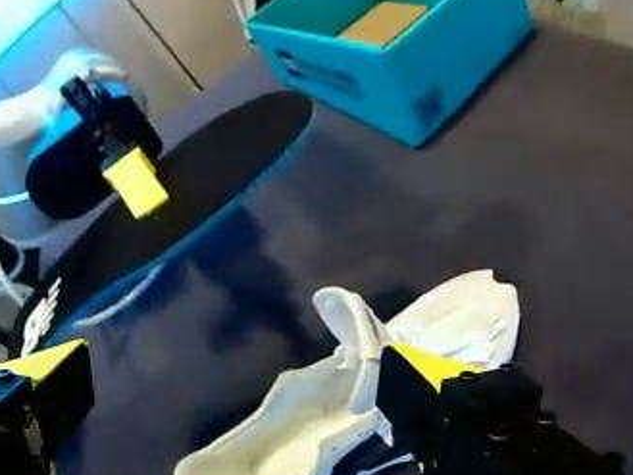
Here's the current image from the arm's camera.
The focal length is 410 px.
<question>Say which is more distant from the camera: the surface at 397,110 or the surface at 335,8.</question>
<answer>The surface at 335,8</answer>
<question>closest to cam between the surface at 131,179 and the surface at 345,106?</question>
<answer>The surface at 131,179</answer>
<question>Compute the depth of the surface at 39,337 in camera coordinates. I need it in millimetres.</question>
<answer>195mm</answer>
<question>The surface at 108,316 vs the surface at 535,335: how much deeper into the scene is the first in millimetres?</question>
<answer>239mm</answer>
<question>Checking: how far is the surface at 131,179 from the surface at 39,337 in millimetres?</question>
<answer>113mm</answer>
